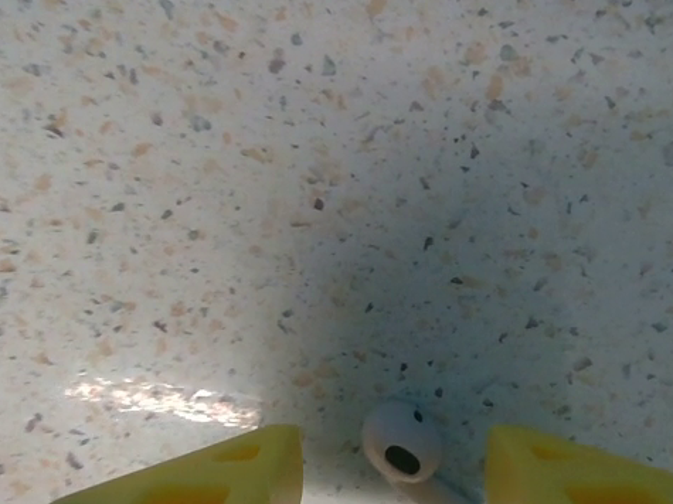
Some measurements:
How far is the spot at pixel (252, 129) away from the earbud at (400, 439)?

Around 6.3 centimeters.

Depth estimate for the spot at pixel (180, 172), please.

Around 10.9 centimeters.

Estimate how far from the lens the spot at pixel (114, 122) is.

Around 11.0 centimeters.

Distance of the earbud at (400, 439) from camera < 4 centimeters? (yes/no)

No.

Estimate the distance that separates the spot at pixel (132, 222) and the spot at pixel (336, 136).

Around 4.4 centimeters.

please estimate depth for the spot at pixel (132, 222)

Around 11.2 centimeters.

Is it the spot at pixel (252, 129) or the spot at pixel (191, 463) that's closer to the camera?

The spot at pixel (191, 463).

